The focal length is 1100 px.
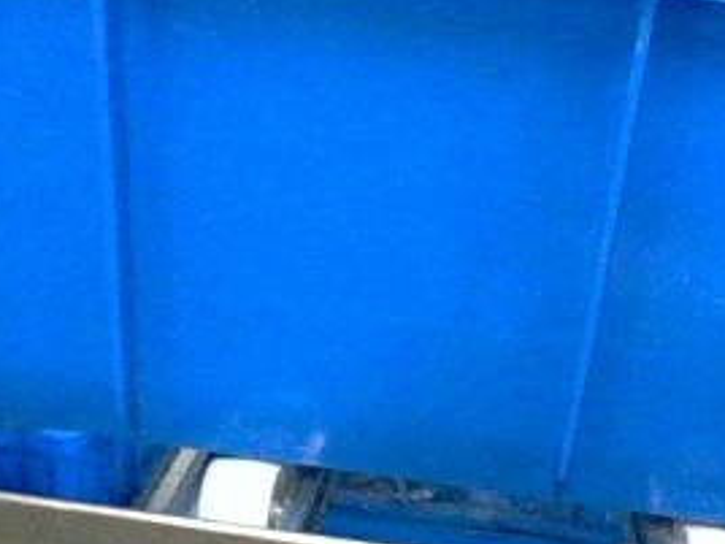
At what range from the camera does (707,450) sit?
12.00 inches

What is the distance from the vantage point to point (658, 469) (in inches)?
12.18

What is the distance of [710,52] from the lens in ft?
0.853

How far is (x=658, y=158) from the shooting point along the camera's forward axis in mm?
273

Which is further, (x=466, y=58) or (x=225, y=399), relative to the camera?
(x=225, y=399)

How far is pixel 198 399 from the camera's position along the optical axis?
1.056 feet

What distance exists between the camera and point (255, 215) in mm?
297

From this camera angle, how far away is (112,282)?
307 mm

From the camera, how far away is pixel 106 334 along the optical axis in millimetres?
319

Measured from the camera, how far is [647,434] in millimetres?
306

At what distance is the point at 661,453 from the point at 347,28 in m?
0.146

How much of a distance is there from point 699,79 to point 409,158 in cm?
7.4

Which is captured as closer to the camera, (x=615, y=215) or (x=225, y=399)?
(x=615, y=215)

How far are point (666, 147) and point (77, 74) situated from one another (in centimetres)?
14.7

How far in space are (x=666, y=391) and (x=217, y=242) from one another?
5.11 inches

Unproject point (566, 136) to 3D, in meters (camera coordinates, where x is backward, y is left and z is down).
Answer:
(-0.275, -0.051, -0.033)

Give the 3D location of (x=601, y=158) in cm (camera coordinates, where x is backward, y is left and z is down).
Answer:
(-27.5, -6.0, -2.8)

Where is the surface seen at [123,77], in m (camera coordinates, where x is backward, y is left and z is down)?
(-0.289, 0.059, -0.048)

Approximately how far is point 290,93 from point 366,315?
6.3cm

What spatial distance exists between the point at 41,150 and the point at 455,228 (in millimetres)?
111
